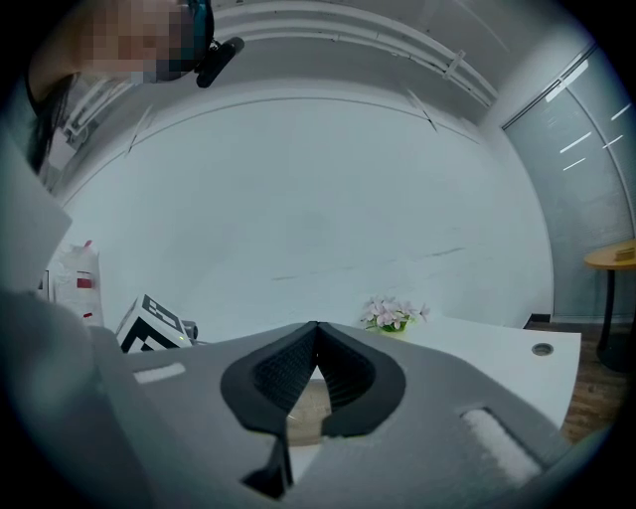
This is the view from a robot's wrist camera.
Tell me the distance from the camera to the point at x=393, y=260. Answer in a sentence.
Measured from the camera, the point at x=393, y=260 is 58.1 centimetres away.
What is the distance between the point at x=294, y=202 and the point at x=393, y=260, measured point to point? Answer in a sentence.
The direct distance between the point at x=294, y=202 and the point at x=393, y=260 works out to 46.7 centimetres.
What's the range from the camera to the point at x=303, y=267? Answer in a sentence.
The point at x=303, y=267 lies at roughly 54.5 centimetres from the camera.
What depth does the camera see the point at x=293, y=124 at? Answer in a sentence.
The point at x=293, y=124 is at a depth of 64.4 centimetres.
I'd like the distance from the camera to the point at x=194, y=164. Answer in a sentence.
The point at x=194, y=164 lies at roughly 55.2 centimetres from the camera.
